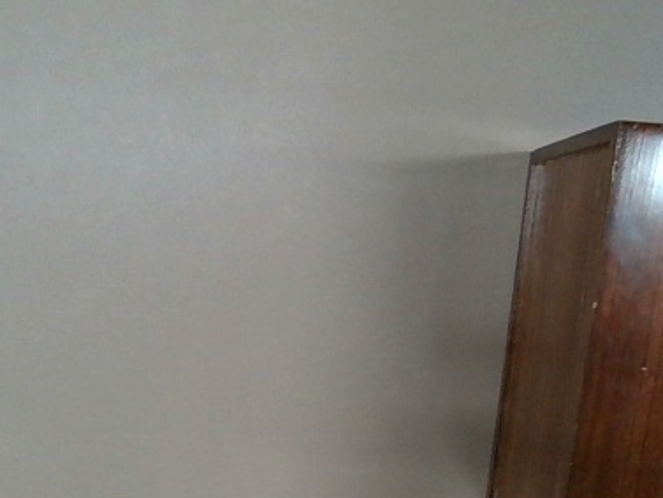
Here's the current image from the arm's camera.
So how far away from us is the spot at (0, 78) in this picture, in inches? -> 25.6 inches.
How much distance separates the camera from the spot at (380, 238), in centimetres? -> 64.5 centimetres.
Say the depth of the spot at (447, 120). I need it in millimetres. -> 639 millimetres.
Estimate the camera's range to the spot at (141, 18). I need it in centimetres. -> 64.4 centimetres.
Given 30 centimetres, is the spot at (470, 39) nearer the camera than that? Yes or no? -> No.
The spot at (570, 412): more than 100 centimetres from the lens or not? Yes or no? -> No.
